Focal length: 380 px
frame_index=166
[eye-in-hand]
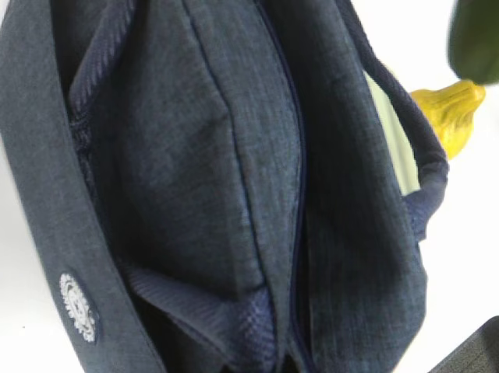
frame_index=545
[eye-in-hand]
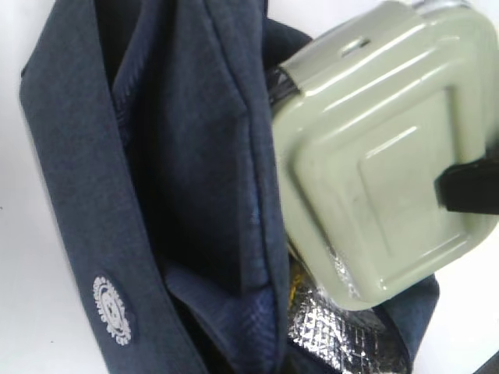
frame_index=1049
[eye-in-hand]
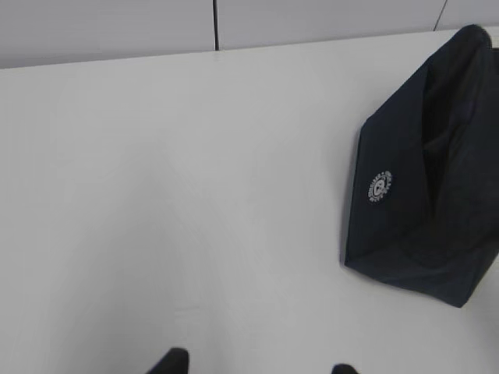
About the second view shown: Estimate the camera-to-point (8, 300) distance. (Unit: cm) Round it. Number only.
27
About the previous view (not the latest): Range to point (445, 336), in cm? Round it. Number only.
34
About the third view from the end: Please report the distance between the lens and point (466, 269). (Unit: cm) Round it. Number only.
37
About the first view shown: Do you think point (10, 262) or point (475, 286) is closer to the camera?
point (10, 262)
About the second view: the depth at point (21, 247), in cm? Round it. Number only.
27
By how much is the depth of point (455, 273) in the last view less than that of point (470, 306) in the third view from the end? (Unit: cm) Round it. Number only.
5
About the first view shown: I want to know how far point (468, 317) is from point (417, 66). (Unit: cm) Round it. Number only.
26
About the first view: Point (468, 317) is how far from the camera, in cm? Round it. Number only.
38
